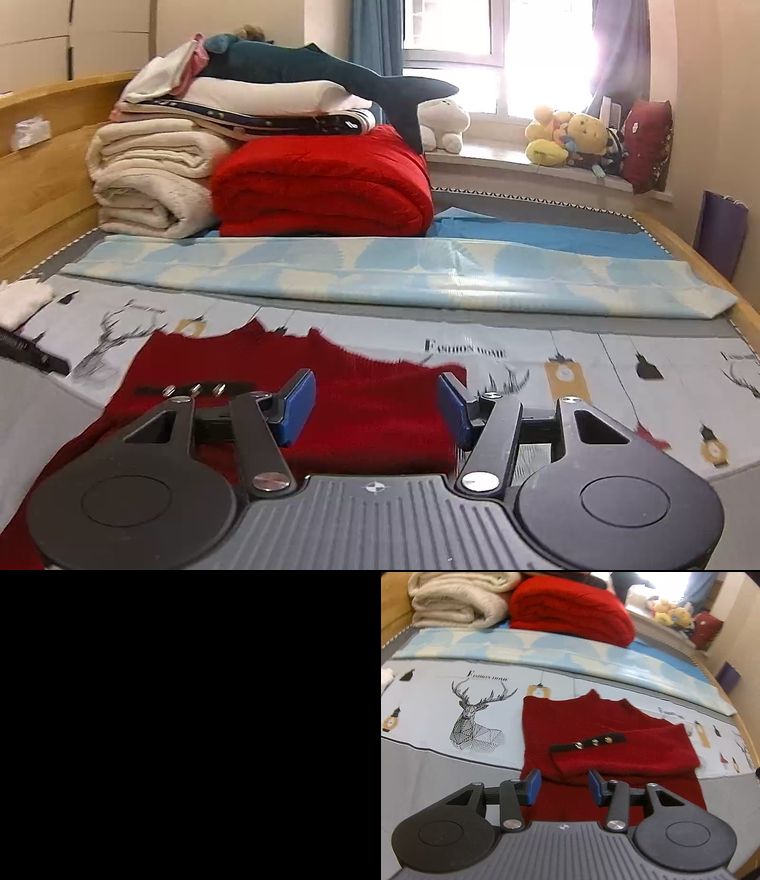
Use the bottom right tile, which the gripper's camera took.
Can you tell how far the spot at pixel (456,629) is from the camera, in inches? around 22.4 in
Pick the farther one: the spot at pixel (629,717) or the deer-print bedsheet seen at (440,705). the spot at pixel (629,717)
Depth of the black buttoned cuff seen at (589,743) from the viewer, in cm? around 35.5 cm
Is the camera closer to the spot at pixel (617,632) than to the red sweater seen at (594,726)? no
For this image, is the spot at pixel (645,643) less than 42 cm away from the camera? no
